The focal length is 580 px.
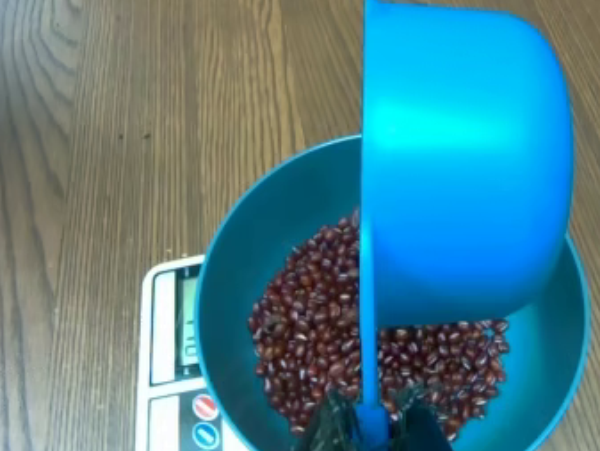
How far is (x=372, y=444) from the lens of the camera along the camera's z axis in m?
0.077

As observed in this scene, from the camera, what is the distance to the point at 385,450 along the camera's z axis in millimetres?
77

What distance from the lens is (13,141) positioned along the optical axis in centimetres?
44.6

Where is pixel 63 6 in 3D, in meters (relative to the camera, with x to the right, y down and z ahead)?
(-0.195, -0.184, 0.514)

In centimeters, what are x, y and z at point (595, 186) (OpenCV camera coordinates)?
(20.3, -2.7, 37.1)

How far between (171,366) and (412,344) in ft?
0.444

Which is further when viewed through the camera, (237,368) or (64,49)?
(64,49)

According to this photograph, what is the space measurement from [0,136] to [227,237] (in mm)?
262

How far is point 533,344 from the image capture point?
0.267 meters

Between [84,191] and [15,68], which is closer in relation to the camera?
[84,191]

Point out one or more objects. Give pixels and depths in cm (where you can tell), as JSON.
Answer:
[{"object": "white scale", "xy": [182, 387], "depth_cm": 32.5}, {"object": "blue scoop", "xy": [462, 155]}, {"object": "blue bowl", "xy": [556, 364], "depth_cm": 23.7}]

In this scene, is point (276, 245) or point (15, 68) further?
point (15, 68)

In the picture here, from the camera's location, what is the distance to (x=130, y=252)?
15.35 inches

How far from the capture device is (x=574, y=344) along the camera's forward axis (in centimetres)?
22.6

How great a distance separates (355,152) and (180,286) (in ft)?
0.452

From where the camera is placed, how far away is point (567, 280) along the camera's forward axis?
0.243 m

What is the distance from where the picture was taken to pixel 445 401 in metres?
0.272
